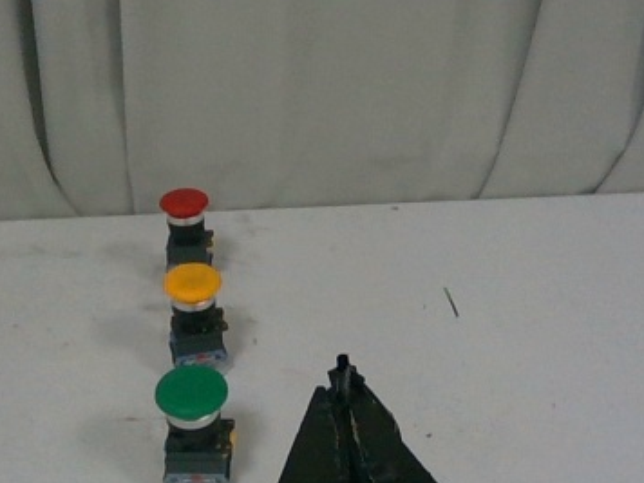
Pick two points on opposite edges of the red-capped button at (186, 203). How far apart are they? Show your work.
Actual size: about 3.6 cm
Opposite edges: (160, 203), (207, 203)
Size in the image = 207 - 160 = 47 px
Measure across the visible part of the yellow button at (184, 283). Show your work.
Actual size: about 3.6 cm
Opposite edges: (163, 283), (219, 283)
Size in the image = 219 - 163 = 56 px
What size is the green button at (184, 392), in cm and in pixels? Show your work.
Actual size: about 3.6 cm
Opposite edges: (156, 392), (227, 392)
Size in the image = 227 - 156 = 71 px
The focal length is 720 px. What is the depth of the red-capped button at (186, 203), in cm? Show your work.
Depth = focal length * actual size / size in the image = 720 * 3.6 / 47 = 55.1 cm
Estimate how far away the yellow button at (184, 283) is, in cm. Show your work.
Depth = focal length * actual size / size in the image = 720 * 3.6 / 56 = 46.3 cm
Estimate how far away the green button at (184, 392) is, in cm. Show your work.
Depth = focal length * actual size / size in the image = 720 * 3.6 / 71 = 36.5 cm
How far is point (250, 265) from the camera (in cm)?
61.4
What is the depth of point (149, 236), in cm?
66.0
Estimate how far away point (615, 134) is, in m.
0.653
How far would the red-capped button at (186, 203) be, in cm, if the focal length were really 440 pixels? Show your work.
Depth = focal length * actual size / size in the image = 440 * 3.6 / 47 = 33.7 cm
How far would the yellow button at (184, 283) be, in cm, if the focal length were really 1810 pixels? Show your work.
Depth = focal length * actual size / size in the image = 1810 * 3.6 / 56 = 116.4 cm
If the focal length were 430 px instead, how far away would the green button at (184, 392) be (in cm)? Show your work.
Depth = focal length * actual size / size in the image = 430 * 3.6 / 71 = 21.8 cm
